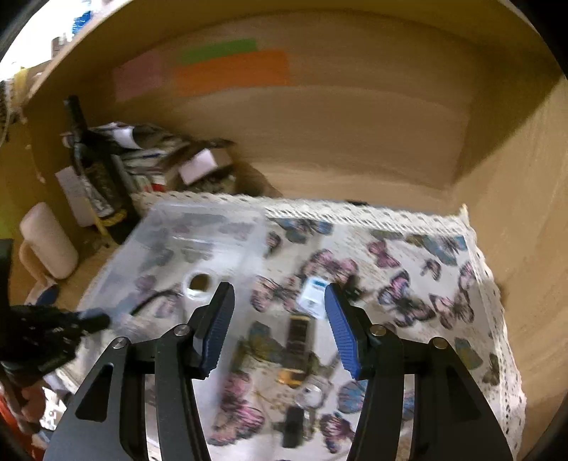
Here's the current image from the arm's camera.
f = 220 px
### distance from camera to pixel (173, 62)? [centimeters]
Roughly 27.2 cm.

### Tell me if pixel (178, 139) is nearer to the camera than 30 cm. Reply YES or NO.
NO

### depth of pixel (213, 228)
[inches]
13.2 in.

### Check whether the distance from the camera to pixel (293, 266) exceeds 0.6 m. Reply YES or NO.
NO

